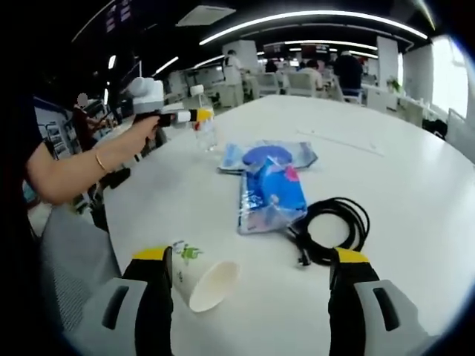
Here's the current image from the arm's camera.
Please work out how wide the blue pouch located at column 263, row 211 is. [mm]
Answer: roughly 105 mm
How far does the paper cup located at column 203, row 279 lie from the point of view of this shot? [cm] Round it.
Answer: It's roughly 12 cm from the lens.
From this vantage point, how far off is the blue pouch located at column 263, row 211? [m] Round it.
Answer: Around 0.20 m.
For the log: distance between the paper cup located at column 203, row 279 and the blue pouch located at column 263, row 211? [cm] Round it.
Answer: Approximately 11 cm.
